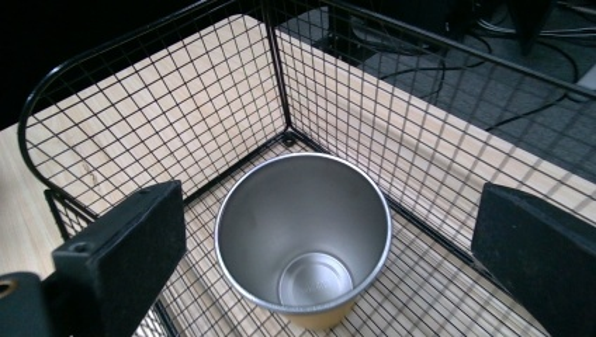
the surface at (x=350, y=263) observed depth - 24.2 cm
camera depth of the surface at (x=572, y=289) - 6.1 cm
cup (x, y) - (x=333, y=204)
